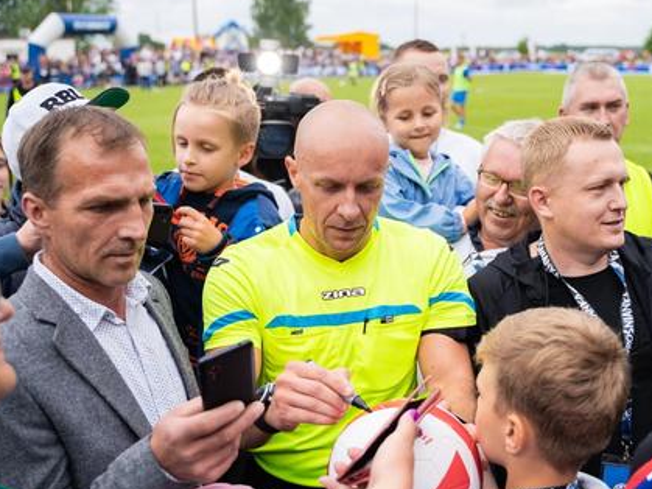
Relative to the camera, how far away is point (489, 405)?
2247 millimetres

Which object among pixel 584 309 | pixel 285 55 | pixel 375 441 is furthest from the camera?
pixel 285 55

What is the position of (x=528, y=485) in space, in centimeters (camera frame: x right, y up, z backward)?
(59, -70, -216)

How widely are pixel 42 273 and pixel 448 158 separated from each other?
138 inches

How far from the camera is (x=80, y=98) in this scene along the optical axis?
4.03 metres

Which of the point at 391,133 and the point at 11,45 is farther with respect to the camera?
the point at 11,45

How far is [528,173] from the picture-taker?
3.47 m

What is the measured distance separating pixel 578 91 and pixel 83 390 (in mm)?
4041

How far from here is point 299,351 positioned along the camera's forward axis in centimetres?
286

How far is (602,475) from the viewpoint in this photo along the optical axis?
3004mm

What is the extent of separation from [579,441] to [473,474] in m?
0.35

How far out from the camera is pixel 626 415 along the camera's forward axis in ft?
10.1

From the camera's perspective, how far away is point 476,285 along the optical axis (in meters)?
3.28

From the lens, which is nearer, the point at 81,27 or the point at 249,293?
the point at 249,293

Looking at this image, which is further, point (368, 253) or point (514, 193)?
point (514, 193)

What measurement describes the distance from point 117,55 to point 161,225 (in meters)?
60.1

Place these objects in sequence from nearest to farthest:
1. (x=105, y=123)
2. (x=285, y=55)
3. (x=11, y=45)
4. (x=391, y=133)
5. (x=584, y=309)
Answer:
(x=105, y=123), (x=584, y=309), (x=391, y=133), (x=285, y=55), (x=11, y=45)

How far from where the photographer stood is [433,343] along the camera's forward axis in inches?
115

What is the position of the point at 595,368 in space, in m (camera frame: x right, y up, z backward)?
(0.77, -0.36, -2.13)

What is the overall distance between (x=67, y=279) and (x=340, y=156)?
41.7 inches

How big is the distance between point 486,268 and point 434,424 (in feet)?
3.86

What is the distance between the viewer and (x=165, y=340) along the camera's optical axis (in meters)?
2.77

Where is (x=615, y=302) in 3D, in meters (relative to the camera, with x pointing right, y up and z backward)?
(1.27, -0.26, -3.24)
